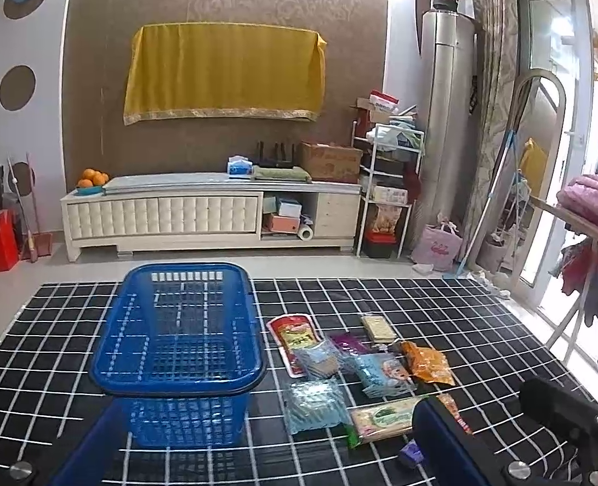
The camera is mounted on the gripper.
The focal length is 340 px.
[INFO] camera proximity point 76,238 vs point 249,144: point 76,238
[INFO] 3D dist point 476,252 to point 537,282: 1.7 ft
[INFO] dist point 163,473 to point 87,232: 5.7 ft
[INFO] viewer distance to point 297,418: 1.2 ft
